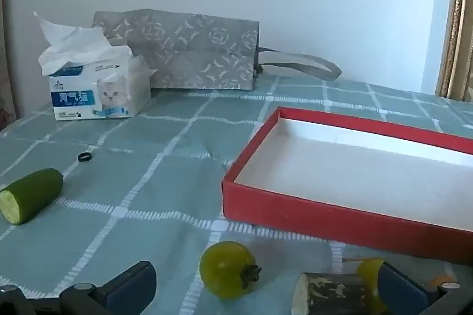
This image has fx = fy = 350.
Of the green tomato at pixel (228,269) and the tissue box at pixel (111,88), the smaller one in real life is the green tomato.
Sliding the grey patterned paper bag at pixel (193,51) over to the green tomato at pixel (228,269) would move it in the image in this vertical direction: down.
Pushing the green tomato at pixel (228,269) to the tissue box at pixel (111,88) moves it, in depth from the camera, farther
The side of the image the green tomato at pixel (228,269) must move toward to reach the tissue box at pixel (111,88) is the left.
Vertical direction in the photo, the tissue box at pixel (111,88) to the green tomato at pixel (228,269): down.
